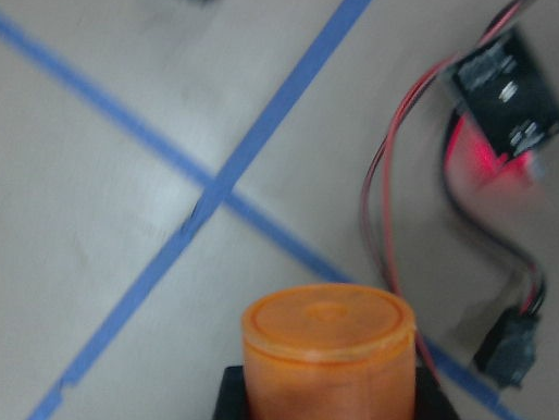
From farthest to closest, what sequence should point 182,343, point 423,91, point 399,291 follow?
point 182,343
point 399,291
point 423,91

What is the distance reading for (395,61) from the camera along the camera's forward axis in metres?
0.225

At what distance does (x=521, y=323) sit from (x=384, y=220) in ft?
0.263

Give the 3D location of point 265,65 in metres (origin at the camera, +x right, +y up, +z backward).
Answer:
(-0.006, 0.066, -0.233)

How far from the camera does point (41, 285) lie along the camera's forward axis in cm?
27.6

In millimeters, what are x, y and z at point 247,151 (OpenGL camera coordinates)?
(-15, 28, -244)

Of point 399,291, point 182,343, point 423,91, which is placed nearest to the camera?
point 423,91

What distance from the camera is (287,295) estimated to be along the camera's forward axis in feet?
0.522

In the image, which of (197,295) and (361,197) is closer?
(361,197)

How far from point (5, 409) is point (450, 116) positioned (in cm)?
29.7

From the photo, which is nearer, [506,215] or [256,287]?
[506,215]

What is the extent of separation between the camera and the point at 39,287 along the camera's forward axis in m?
0.277

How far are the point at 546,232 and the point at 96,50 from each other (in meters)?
0.229

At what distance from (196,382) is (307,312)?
0.510 ft

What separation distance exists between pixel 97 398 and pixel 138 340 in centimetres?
4.7

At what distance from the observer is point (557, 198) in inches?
8.95

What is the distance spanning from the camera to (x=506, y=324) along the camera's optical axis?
236mm

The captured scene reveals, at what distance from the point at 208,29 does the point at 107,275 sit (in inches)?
5.38

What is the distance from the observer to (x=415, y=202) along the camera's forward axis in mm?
237

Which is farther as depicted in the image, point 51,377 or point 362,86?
point 51,377

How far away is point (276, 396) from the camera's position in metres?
0.125

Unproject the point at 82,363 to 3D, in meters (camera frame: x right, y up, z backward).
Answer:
(-0.111, -0.086, -0.284)

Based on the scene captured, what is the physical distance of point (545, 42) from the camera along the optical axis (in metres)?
0.214
